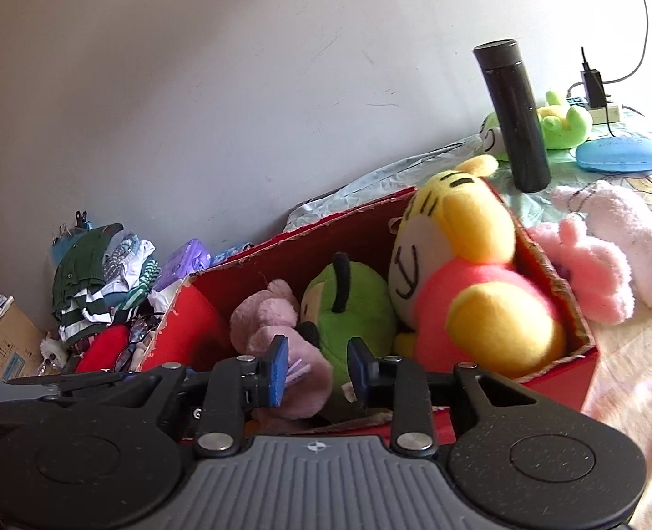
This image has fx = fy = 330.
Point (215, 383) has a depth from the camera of 83 millimeters.
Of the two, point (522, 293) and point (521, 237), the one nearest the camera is point (522, 293).
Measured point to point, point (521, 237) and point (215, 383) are 172 millimeters apart.
